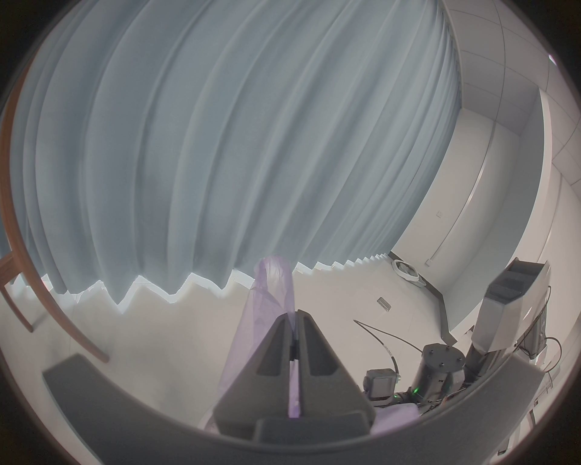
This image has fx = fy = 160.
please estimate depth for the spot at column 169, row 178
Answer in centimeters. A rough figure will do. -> 30
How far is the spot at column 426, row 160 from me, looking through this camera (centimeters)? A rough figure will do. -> 115
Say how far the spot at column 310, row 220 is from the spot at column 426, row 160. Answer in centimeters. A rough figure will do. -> 147
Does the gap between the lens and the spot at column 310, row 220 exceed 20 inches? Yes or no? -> yes
